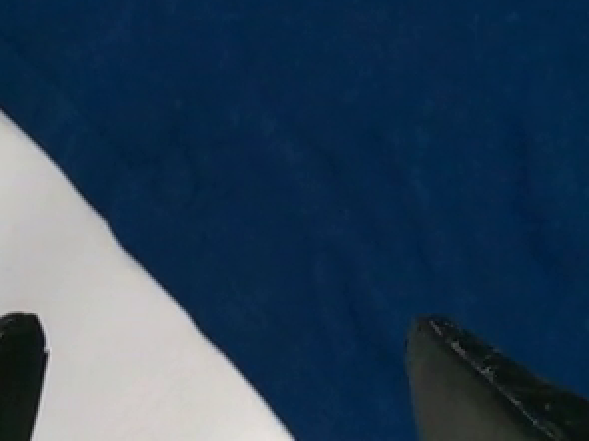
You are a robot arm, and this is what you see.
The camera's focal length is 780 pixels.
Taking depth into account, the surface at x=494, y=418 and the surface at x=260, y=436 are 222 millimetres apart.
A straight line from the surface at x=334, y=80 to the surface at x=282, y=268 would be 76 millimetres long.
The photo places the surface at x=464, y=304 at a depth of 284 millimetres.
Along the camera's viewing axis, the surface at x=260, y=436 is 309 millimetres out.
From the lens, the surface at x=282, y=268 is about 308 millimetres away.
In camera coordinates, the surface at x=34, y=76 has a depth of 353 millimetres.
